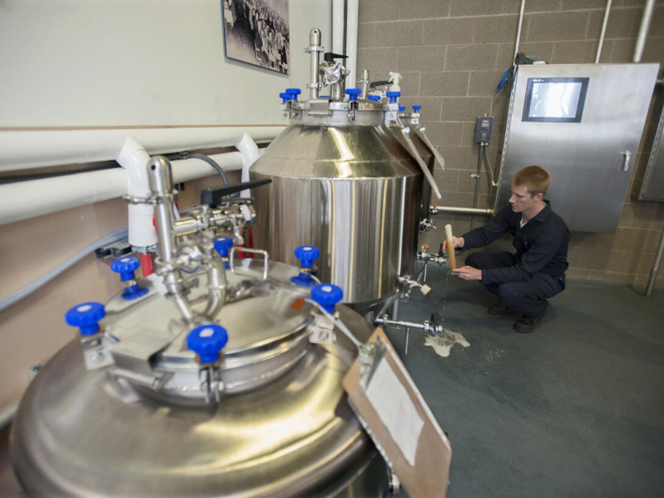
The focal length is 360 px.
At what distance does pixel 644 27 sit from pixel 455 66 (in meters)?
1.13

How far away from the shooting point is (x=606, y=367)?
180cm

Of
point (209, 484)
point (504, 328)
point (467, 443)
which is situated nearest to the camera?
point (209, 484)

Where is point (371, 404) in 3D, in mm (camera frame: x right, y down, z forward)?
(59, 236, 552)

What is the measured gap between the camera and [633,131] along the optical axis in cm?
233

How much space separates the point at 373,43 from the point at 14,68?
2.66 metres

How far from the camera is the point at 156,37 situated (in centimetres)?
110

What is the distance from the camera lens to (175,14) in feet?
3.83

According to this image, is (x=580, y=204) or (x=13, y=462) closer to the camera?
(x=13, y=462)

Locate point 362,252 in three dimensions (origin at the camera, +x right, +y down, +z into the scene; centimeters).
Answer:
(9, 1, 113)

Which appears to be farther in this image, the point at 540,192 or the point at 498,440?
the point at 540,192

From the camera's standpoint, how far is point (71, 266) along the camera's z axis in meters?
0.91

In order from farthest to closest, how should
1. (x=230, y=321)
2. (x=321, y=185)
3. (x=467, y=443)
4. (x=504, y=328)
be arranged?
(x=504, y=328)
(x=467, y=443)
(x=321, y=185)
(x=230, y=321)

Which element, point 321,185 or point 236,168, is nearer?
point 321,185

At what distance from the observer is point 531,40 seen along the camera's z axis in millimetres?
2582

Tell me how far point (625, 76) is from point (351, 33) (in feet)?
5.86

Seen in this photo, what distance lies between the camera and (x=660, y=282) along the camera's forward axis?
2772 millimetres

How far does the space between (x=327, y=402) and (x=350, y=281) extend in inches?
23.3

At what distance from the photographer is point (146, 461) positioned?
0.45 m

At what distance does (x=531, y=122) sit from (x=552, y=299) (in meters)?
1.21

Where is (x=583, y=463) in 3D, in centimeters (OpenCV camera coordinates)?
(88, 75, 128)

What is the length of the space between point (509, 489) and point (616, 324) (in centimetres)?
155

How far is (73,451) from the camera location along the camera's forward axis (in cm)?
47
